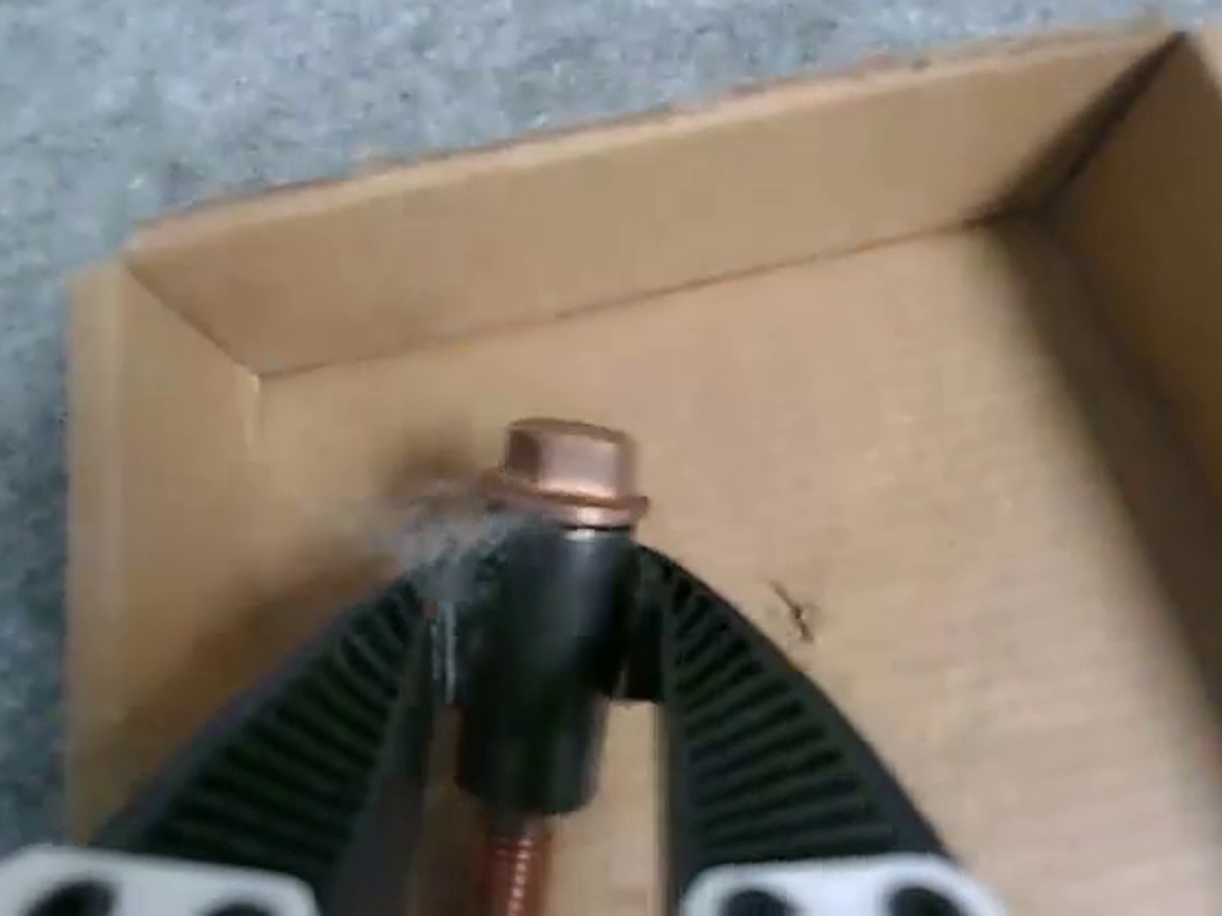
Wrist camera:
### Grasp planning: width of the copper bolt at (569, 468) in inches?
0.6

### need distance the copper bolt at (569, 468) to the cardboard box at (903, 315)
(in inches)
2.9

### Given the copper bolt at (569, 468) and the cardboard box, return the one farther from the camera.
cardboard box

